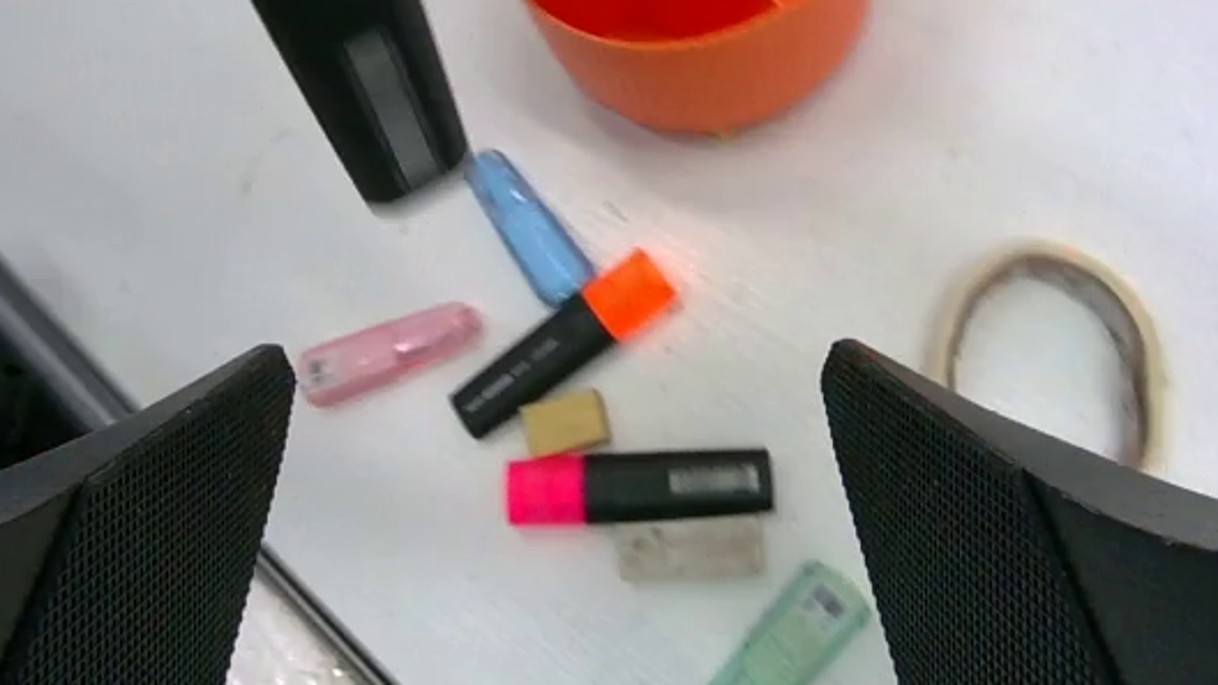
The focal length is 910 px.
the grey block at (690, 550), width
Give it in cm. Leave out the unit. 2
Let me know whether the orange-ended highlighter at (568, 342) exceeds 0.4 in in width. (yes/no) yes
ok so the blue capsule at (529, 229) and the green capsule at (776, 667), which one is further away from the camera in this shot blue capsule
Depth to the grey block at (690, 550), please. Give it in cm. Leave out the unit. 34
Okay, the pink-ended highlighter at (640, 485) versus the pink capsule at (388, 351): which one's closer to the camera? pink-ended highlighter
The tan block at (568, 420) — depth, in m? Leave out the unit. 0.37
